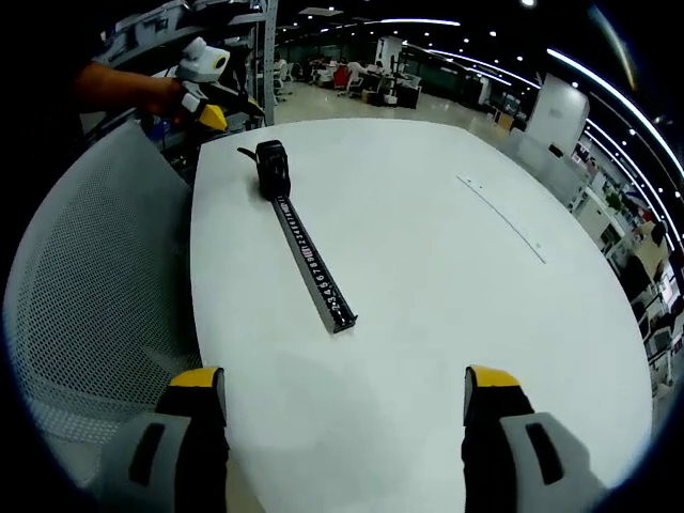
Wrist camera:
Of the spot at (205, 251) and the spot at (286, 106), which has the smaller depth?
The spot at (205, 251)
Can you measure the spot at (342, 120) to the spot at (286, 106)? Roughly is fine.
381 cm
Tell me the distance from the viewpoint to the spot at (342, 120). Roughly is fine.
67 cm
